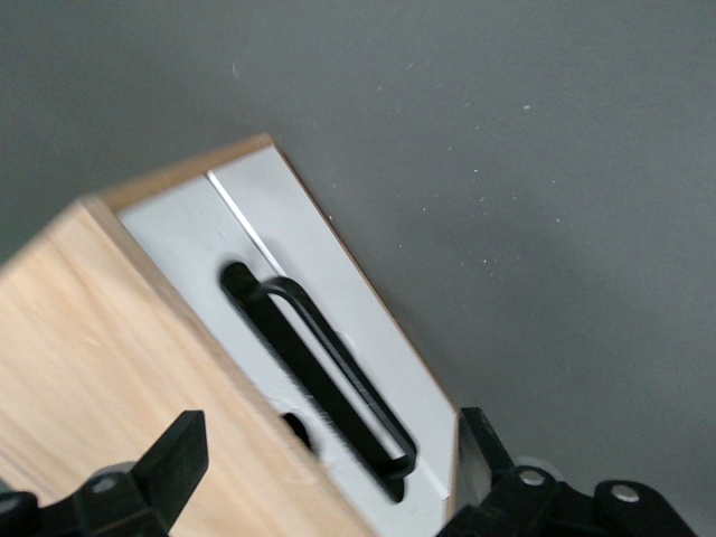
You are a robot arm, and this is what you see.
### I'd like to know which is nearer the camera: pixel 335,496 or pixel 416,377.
Pixel 335,496, I think.

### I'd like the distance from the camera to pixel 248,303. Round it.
10 inches, roughly.

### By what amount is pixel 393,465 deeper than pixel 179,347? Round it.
By about 3 inches.

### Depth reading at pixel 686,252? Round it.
About 13 inches from the camera.

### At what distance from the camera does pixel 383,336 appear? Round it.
15 inches from the camera.

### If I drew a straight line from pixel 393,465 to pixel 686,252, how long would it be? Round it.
approx 11 inches

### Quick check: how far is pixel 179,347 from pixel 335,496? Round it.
I'd say 5 inches.

